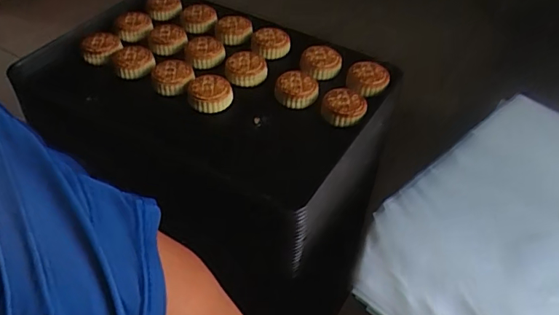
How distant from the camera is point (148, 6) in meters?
1.030

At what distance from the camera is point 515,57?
1.018 meters

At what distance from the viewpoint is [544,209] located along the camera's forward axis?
2.438 feet

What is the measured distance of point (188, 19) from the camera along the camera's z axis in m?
1.002

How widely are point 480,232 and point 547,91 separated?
43.2cm

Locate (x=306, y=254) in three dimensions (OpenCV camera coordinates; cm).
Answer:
(4.0, 14.4, 72.6)

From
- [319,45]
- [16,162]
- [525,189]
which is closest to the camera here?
[16,162]

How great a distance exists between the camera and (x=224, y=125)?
2.781 ft

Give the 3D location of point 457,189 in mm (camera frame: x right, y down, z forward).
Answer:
(281, 51, 765)

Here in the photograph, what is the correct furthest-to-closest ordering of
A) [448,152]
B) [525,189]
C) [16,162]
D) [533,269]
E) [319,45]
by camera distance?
[319,45]
[448,152]
[525,189]
[533,269]
[16,162]

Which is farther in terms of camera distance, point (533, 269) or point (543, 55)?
point (543, 55)

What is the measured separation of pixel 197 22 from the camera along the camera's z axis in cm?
100.3

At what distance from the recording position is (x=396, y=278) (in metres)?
0.669

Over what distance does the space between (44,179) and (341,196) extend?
2.008 feet

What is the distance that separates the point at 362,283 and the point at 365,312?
0.139 feet

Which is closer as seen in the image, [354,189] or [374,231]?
[374,231]

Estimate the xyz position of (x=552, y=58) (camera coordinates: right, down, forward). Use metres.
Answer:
(0.553, -0.200, 0.983)

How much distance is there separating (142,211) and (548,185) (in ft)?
2.363

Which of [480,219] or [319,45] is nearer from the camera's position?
[480,219]

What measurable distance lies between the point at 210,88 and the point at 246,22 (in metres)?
0.250

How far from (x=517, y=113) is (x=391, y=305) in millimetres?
475

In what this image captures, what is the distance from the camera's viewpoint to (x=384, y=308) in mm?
638

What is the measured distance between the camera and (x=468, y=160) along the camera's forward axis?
0.796 metres
